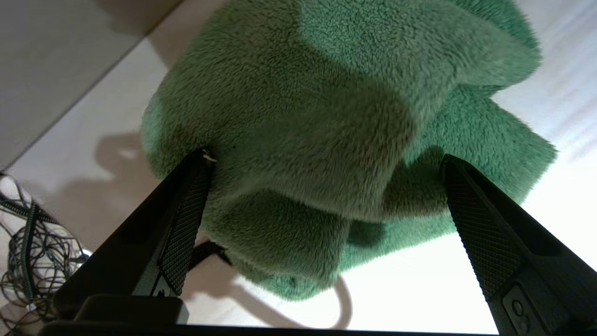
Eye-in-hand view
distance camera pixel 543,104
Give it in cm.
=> 16.1 cm
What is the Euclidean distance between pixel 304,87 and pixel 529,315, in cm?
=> 8.3 cm
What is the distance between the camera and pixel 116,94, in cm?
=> 15.2 cm
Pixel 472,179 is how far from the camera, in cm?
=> 9.1 cm
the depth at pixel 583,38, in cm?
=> 15.4 cm
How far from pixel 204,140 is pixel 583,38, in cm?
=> 19.5 cm
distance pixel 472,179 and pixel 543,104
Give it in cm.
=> 11.3 cm
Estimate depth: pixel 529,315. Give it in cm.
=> 6.4 cm
